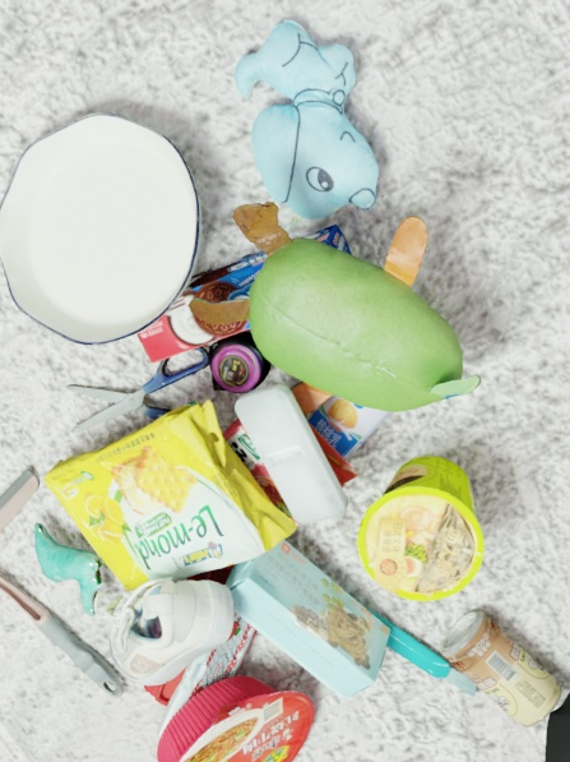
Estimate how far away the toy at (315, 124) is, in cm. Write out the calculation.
Edge pixels: (283, 20), (330, 215)
Physical span ≈ 17.4 cm
Span in pixels = √((330 − 283)² + (215 − 20)²) = 201 px
Focal length ≈ 1170 px
Depth = focal length × physical span / span in pixels = 1170 × 17.4 / 201 = 101.3 cm
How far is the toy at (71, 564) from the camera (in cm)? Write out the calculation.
Edge pixels: (36, 523), (93, 614)
Physical span ≈ 11.1 cm
Span in pixels = √((93 − 36)² + (614 − 523)²) = 107 px
Depth = focal length × physical span / span in pixels = 1170 × 11.1 / 107 = 121.4 cm
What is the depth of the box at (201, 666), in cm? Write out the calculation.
Edge pixels: (164, 713), (256, 632)
Physical span ≈ 12.7 cm
Span in pixels = √((256 − 164)² + (713 − 632)²) = 123 px
Depth = focal length × physical span / span in pixels = 1170 × 12.7 / 123 = 120.8 cm
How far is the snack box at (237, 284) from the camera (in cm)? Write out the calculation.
Edge pixels: (137, 337), (351, 251)
Physical span ≈ 21.2 cm
Span in pixels = √((351 − 137)² + (337 − 251)²) = 231 px
Depth = focal length × physical span / span in pixels = 1170 × 21.2 / 231 = 107.4 cm
